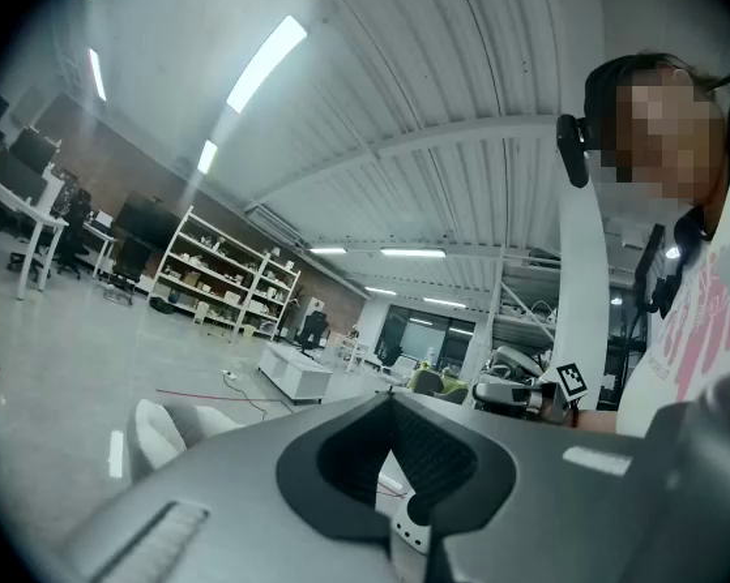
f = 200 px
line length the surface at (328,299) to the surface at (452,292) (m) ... 3.90
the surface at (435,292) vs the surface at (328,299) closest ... surface at (435,292)
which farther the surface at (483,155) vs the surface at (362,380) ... surface at (362,380)
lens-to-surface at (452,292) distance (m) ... 4.70
